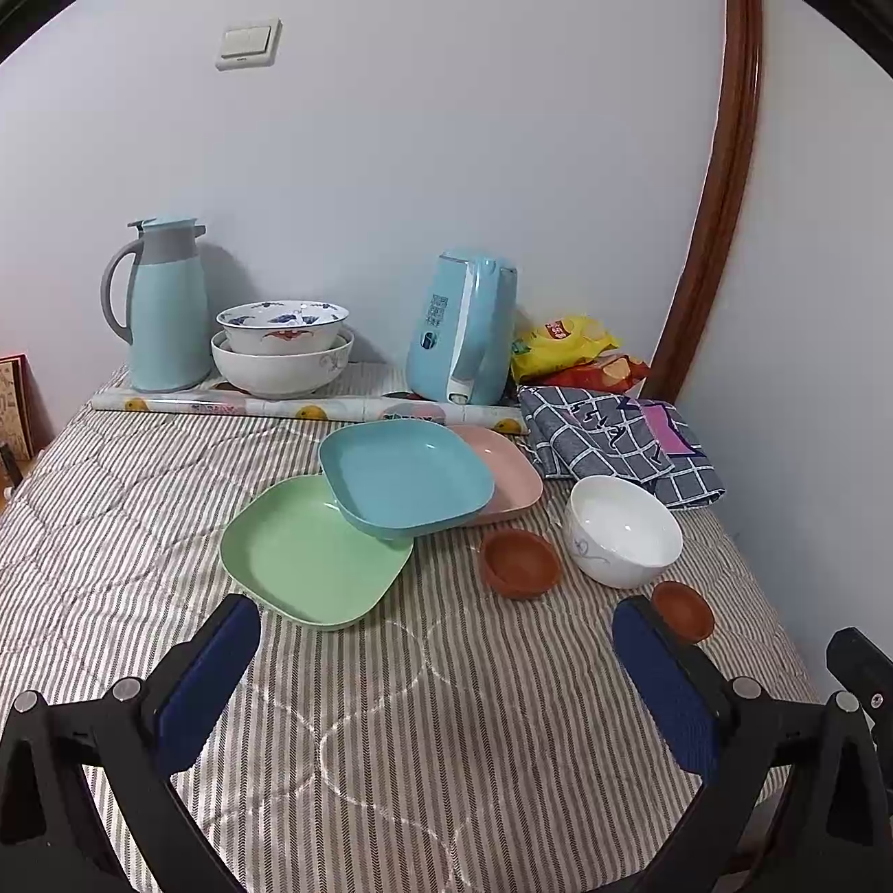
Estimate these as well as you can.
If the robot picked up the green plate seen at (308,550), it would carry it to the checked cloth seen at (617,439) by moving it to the right in the frame.
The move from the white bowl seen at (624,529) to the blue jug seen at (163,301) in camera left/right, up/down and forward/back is 54 centimetres to the left, 28 centimetres up and 2 centimetres forward.
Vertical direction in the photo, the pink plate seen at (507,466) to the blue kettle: up.
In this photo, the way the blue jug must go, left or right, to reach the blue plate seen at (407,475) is right.
